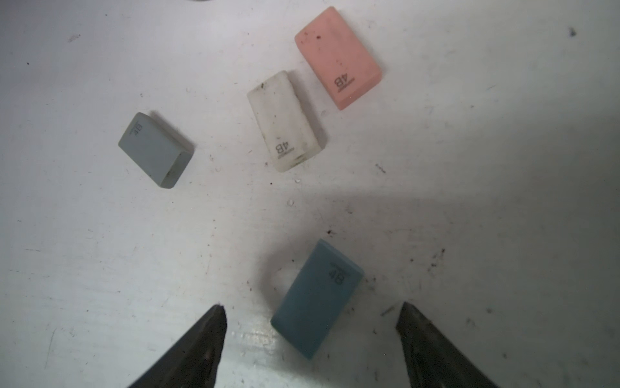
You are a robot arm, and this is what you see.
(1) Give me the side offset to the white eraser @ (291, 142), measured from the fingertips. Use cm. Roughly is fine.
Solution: Left by 1 cm
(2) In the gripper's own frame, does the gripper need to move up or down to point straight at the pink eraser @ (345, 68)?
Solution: Up
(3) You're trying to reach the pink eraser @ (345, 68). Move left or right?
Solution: Right
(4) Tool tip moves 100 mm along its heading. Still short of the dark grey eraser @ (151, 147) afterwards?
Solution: Nope
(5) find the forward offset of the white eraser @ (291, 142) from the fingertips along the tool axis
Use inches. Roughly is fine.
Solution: Roughly 2 in
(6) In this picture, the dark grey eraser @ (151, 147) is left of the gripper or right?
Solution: Left
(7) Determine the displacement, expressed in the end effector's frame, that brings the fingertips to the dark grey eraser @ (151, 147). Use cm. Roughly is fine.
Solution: Left by 10 cm, up by 5 cm and forward by 6 cm
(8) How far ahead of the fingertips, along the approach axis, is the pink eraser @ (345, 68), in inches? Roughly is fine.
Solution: Roughly 2 in
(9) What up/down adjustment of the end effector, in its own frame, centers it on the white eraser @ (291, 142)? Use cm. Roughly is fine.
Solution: Up by 6 cm
